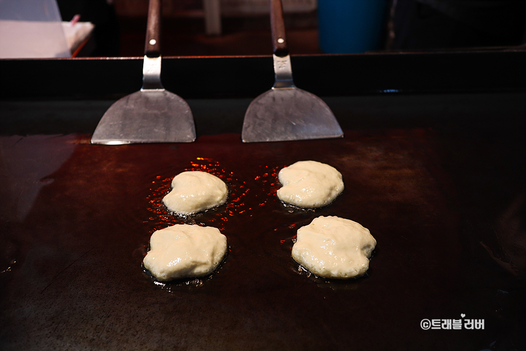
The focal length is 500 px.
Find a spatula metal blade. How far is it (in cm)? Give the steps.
Position in the image: (146, 120)
Endpoints: (97, 126), (192, 115)
Size in pixels = √((192 - 97)² + (126 - 115)²) = 96 px
Actual size ≈ 13.5 cm
Depth = focal length × actual size / size in pixels = 500 × 13.5 / 96 = 70.3 cm
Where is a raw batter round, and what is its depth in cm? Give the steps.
Position in the image: (185, 251)
Endpoints: (143, 260), (226, 243)
Size in pixels = √((226 - 143)² + (260 - 243)²) = 85 px
Actual size ≈ 8.5 cm
Depth = focal length × actual size / size in pixels = 500 × 8.5 / 85 = 50.0 cm
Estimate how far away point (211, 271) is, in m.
0.504
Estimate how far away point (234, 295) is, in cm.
47.9
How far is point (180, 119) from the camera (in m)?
0.709
